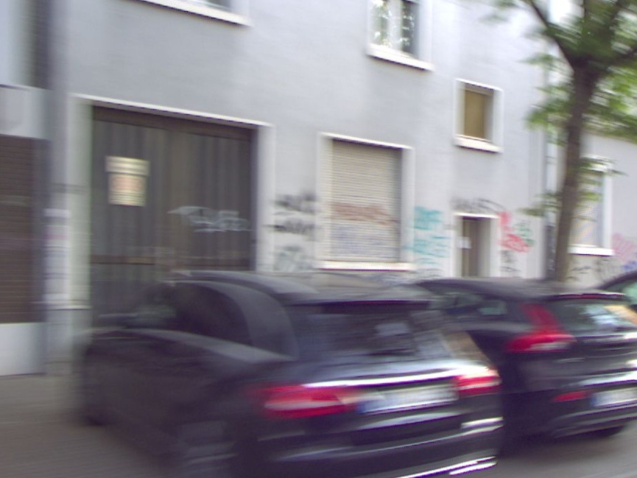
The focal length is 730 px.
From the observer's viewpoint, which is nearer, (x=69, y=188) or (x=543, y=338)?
(x=543, y=338)

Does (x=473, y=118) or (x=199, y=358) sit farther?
(x=473, y=118)

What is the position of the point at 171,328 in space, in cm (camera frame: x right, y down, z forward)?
(-104, 63, 553)

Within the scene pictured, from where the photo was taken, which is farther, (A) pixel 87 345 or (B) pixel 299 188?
(B) pixel 299 188

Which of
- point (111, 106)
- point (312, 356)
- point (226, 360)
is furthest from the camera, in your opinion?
point (111, 106)

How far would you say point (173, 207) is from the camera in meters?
10.8

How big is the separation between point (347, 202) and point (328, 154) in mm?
830

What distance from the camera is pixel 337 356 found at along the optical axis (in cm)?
420

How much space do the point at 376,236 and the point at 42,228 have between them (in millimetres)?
5222

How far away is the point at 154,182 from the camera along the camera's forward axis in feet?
35.1

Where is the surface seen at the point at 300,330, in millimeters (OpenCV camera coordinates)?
(-93, 500, 4201)

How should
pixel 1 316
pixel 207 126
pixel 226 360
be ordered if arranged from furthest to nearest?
pixel 207 126
pixel 1 316
pixel 226 360

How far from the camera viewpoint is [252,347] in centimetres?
444

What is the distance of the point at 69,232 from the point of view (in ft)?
32.6

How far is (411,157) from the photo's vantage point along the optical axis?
1282 cm

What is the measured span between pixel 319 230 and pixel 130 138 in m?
3.07

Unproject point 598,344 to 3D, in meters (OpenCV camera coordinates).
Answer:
(2.22, 0.80, 5.52)

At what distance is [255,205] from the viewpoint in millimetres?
11471

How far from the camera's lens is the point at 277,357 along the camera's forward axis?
420cm

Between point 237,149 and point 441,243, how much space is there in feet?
12.9

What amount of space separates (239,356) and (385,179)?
339 inches

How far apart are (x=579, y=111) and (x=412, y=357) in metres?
4.69

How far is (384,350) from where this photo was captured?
4.24 m
